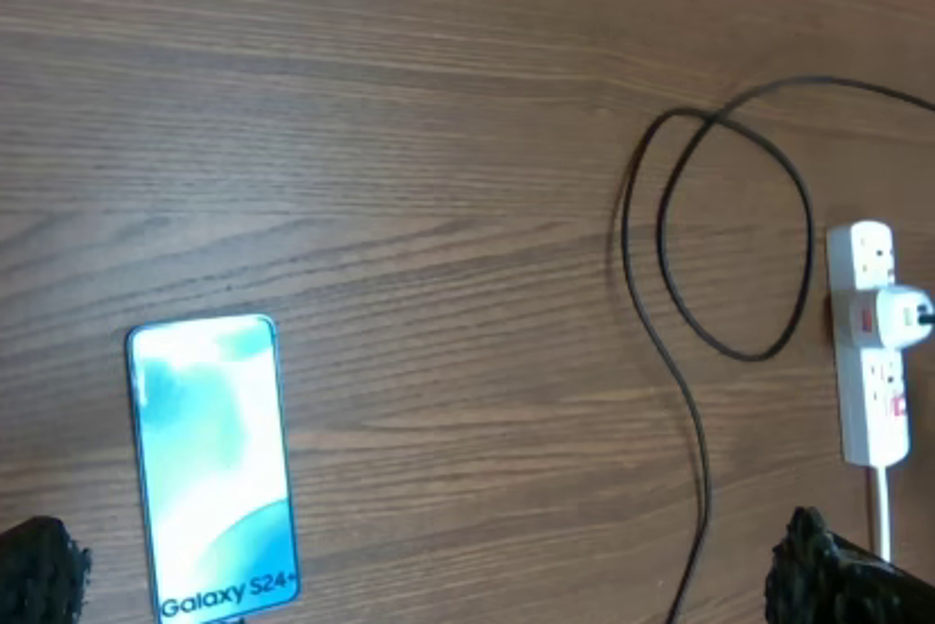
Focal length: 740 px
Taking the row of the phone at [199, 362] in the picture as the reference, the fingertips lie below it.
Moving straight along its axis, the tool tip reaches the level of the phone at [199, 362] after 10 inches.
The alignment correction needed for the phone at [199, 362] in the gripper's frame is 5 inches left and 5 inches down.
